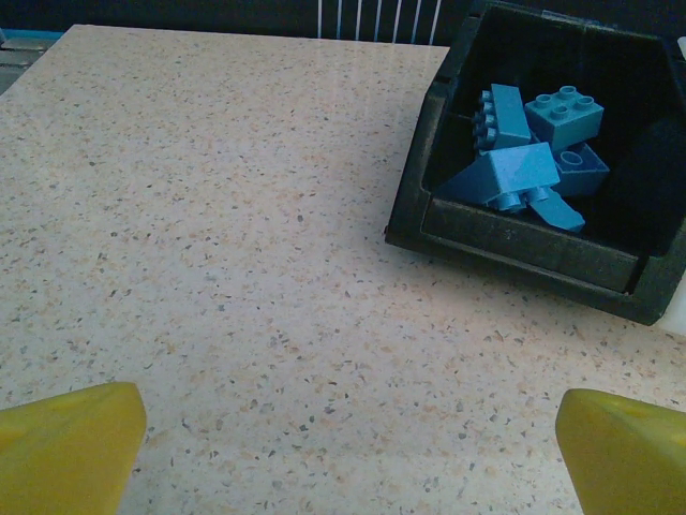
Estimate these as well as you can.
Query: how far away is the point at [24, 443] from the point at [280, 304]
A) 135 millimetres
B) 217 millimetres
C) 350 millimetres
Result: A) 135 millimetres
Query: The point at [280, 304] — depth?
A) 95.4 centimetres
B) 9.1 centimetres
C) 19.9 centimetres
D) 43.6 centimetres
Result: C) 19.9 centimetres
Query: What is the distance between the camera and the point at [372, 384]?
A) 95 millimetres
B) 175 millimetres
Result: B) 175 millimetres
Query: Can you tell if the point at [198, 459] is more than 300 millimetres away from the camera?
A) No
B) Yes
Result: A) No
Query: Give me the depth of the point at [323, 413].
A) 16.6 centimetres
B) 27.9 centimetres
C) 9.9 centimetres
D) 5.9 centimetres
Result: A) 16.6 centimetres
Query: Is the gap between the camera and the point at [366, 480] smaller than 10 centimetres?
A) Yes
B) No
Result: B) No
